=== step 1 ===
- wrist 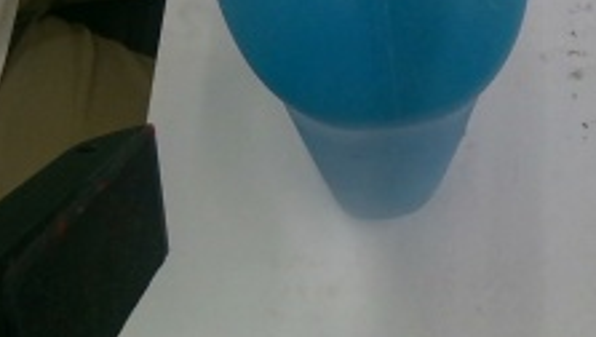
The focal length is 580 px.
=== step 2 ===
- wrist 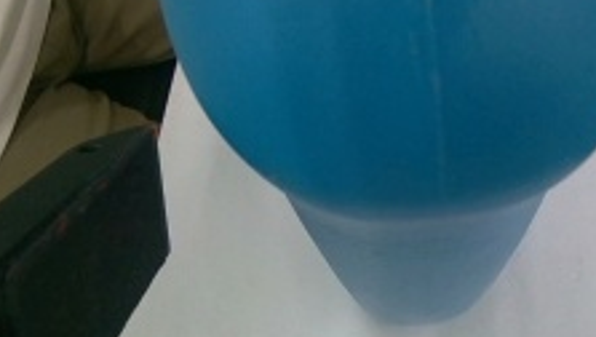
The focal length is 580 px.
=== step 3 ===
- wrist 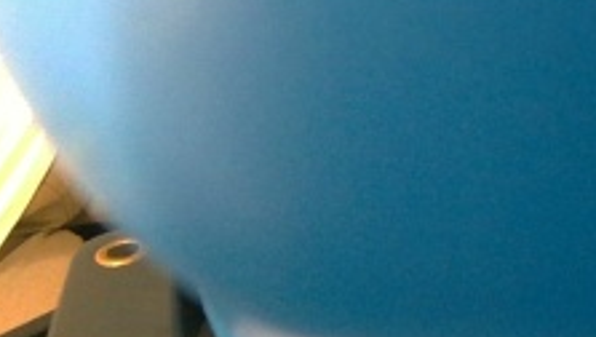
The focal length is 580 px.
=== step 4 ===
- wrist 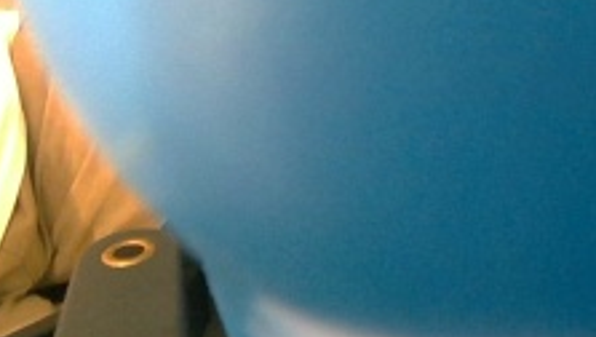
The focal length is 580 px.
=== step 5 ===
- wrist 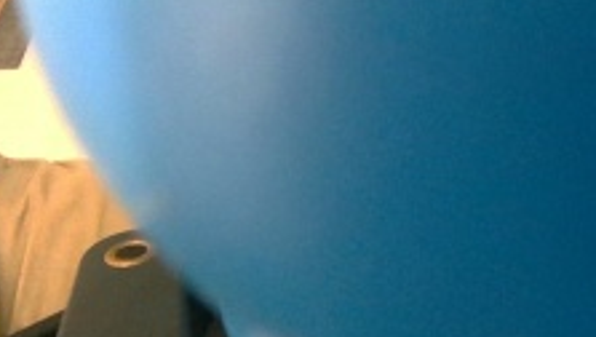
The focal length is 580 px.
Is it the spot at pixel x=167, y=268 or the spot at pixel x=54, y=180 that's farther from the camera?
the spot at pixel x=54, y=180

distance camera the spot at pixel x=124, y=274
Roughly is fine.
0.08 m

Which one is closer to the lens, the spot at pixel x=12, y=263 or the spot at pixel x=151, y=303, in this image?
the spot at pixel x=151, y=303

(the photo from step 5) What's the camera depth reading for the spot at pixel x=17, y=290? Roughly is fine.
0.38 m

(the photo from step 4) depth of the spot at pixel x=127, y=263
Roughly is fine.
0.08 m

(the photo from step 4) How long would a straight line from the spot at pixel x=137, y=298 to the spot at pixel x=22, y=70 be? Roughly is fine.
0.36 m

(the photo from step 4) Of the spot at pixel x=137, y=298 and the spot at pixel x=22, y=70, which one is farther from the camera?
the spot at pixel x=22, y=70

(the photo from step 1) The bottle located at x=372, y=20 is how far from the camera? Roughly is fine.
0.08 m

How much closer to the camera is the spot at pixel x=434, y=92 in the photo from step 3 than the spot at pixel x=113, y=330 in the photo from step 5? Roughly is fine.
0.02 m

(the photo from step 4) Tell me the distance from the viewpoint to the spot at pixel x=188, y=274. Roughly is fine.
0.08 m

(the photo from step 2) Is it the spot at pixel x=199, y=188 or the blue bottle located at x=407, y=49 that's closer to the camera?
the blue bottle located at x=407, y=49

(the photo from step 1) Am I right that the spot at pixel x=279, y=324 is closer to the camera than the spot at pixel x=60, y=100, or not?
yep

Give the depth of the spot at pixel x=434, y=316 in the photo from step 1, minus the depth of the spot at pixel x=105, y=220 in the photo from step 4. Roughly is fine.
-0.16 m

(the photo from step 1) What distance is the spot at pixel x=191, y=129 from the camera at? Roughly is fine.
0.26 m

